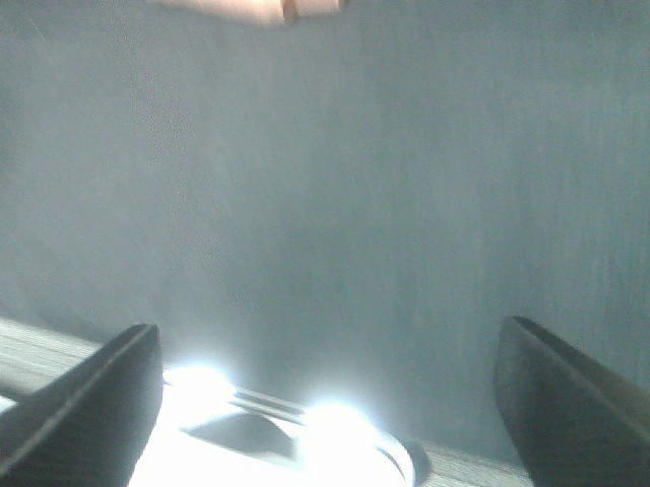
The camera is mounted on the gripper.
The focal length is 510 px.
**Distance of the point at (305,149) from the lens? Tell me briefly.**
The depth is 40.8 centimeters.

**Order the point at (173,114) and the point at (630,345) by distance to the camera: which is closest? Tell me briefly.**
The point at (630,345) is in front.

**Estimate the true distance between the point at (305,149) and the point at (630,345). Tell me briefly.**
Looks like 26.5 centimeters.

